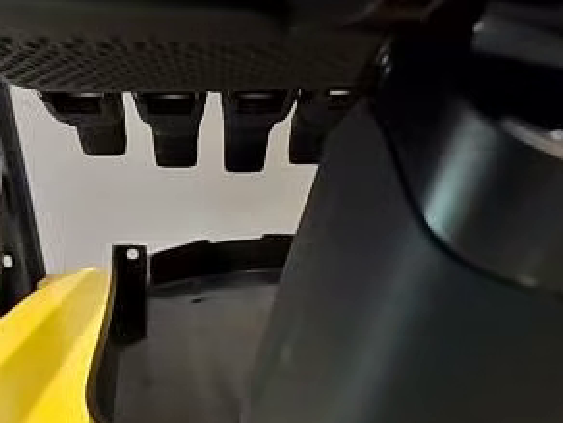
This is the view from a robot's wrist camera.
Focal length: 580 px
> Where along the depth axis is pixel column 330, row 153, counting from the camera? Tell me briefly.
6.7 cm from the camera.
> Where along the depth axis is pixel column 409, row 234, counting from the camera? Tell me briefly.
5.4 cm from the camera.
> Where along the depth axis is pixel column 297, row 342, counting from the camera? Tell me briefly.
6.8 cm from the camera.
